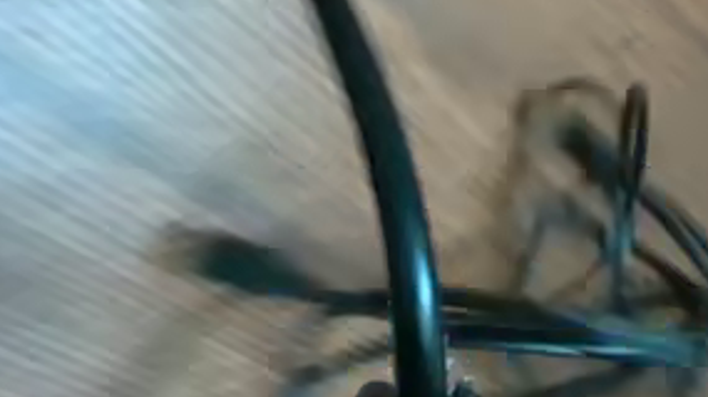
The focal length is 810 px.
Q: How far is the spot at pixel (455, 318) from me, looking through this camera? Reply in plain English.
A: The distance from the camera to the spot at pixel (455, 318) is 28.3 centimetres.
Q: The spot at pixel (113, 311) or the spot at pixel (540, 234): which one is farther away from the camera? Reply in plain English.
A: When the spot at pixel (113, 311) and the spot at pixel (540, 234) are compared by camera distance, the farther is the spot at pixel (540, 234).
Q: Looking at this photo, what's the depth of the spot at pixel (224, 373)? Reply in plain English.
A: The camera is separated from the spot at pixel (224, 373) by 23.4 centimetres.
Q: camera to the spot at pixel (485, 303) distance pls
Reply in plain English.
A: Looking through the camera, the spot at pixel (485, 303) is about 29.2 centimetres away.
Q: How far is the spot at pixel (80, 53) from me, looking through this camera? Reply in plain English.
A: Measured from the camera, the spot at pixel (80, 53) is 19.8 centimetres away.
Q: Kindly provide the distance between the spot at pixel (224, 373) and the spot at pixel (421, 125). Reply in plain English.
A: The direct distance between the spot at pixel (224, 373) and the spot at pixel (421, 125) works out to 9.7 centimetres.
Q: camera to the spot at pixel (421, 125) distance pls
Reply in plain English.
A: The scene depth at the spot at pixel (421, 125) is 26.1 centimetres.
